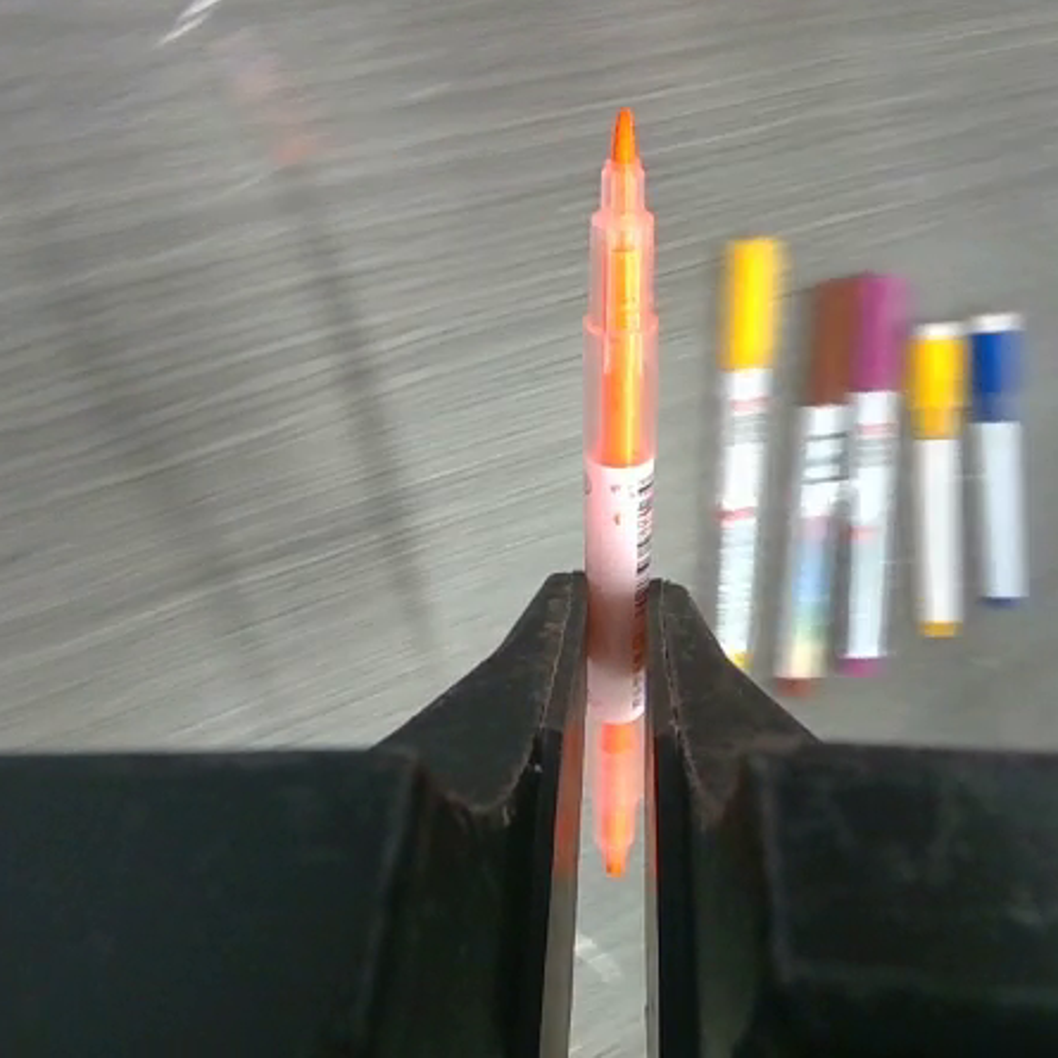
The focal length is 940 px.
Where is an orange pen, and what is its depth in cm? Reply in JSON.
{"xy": [624, 322], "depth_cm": 11.9}
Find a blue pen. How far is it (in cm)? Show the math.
Pixel: (992, 334)
Opposite edges: (994, 314), (1001, 604)
Size in the image = sqrt((1001 - 994)^2 + (604 - 314)^2) = 290 px
Physical size ≈ 10.8 cm
Depth = focal length * physical size / size in the image = 940 * 10.8 / 290 = 35.0 cm
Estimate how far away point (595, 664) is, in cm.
14.5
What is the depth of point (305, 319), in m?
0.257
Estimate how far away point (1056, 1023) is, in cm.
2.9
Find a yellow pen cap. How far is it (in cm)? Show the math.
Pixel: (754, 262)
Opposite edges: (748, 368), (754, 237)
Size in the image = sqrt((754 - 748)^2 + (368 - 237)^2) = 131 px
Physical size ≈ 4.2 cm
Depth = focal length * physical size / size in the image = 940 * 4.2 / 131 = 30.1 cm
